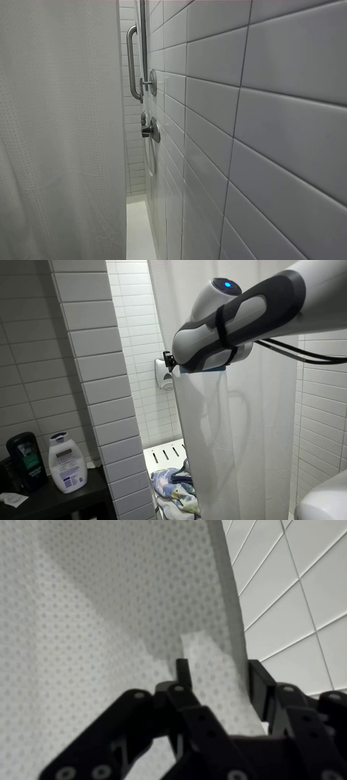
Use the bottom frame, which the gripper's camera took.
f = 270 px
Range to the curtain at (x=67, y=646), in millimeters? 211 millimeters or so.
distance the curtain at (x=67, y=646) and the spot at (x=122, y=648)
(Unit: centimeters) Approximately 4.7 centimeters.
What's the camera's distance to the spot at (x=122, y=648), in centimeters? Depth: 20.1 centimeters.
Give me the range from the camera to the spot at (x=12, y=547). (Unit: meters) Maybe 0.208 meters.
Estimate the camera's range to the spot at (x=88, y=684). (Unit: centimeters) Approximately 20.8 centimeters.
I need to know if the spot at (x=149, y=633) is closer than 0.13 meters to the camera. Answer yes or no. No
